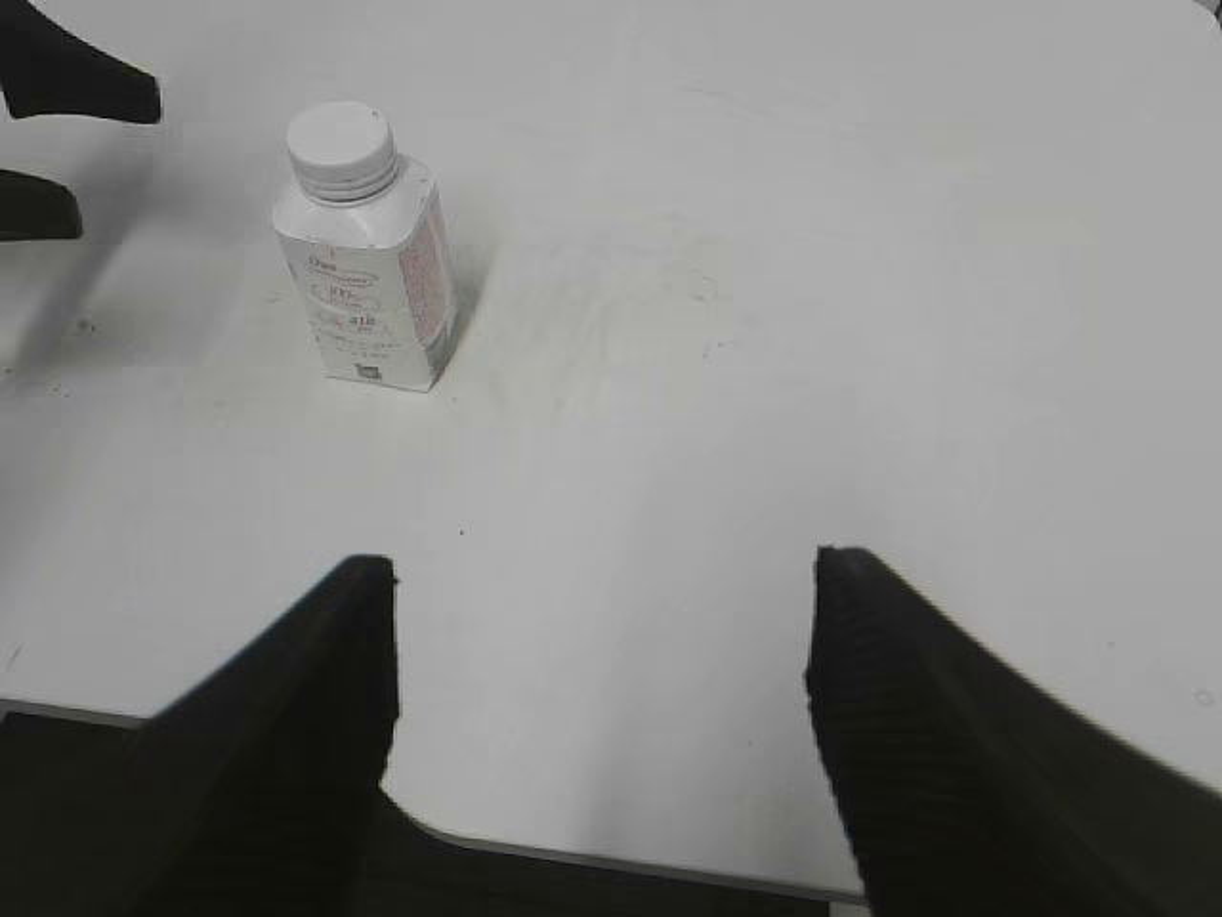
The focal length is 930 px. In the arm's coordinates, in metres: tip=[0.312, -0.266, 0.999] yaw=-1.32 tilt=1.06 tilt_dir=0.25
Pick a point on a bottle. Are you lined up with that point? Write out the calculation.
Bottle: pixel (373, 258)
Spot straight below the gripper: below the picture
Offset right in the picture ≈ -0.087 m
Offset up in the picture ≈ 0.220 m
Picture right, in the arm's axes = (cos(yaw), sin(yaw)) = (cos(-1.32), sin(-1.32)) = (0.248, -0.969)
Picture up, in the arm's axes = (-sin(yaw), cos(yaw)) = (0.969, 0.248)
Move = offset right × picture right + offset up × picture up = -0.087 × (0.248, -0.969) + 0.220 × (0.969, 0.248) = (0.192, 0.139) m
New position = tip + move = (0.312, -0.266) + (0.192, 0.139) = (0.504, -0.127) m
Length of the move = √(0.192² + 0.139²) = 0.237 m
Lined up (within 0.02 m)? 0.237 ≥ 0.02, so no
